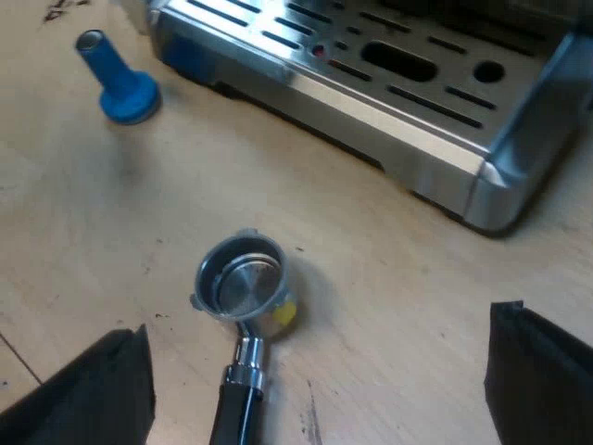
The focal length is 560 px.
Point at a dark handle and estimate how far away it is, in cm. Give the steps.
Pixel: (239, 400)
Edges: (215, 412), (258, 420)
Size in the image = sqrt((258 - 215)^2 + (420 - 412)^2) = 44 px
Real size ≈ 2.4 cm
Distance from the camera = focal length * real size / size in the image = 560 * 2.4 / 44 = 30.5 cm
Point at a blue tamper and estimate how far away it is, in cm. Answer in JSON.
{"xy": [131, 96], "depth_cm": 46.6}
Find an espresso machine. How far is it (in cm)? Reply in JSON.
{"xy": [461, 96], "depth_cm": 34.9}
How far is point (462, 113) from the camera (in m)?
0.341
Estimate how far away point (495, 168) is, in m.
0.322
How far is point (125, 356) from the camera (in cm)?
9.4
